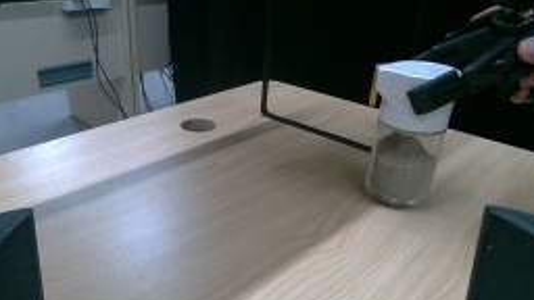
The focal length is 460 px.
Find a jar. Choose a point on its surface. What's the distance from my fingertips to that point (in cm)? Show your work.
Where the fingertips would meet: pixel (243, 226), depth ≈ 11.4 cm
Jar: pixel (403, 138), depth ≈ 49.7 cm
Forward = object depth - fingertip depth = 49.7 - 11.4 = 38.3 cm
Right of the fingertips ≈ 20.9 cm
Down from the fingertips ≈ -7.1 cm
Total distance = √(forward² + right² + down²) = √(38.3² + 20.9² + (-7.1)²) = 44.2 cm
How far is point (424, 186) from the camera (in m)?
0.513
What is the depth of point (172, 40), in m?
1.736
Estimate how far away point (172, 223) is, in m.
0.491
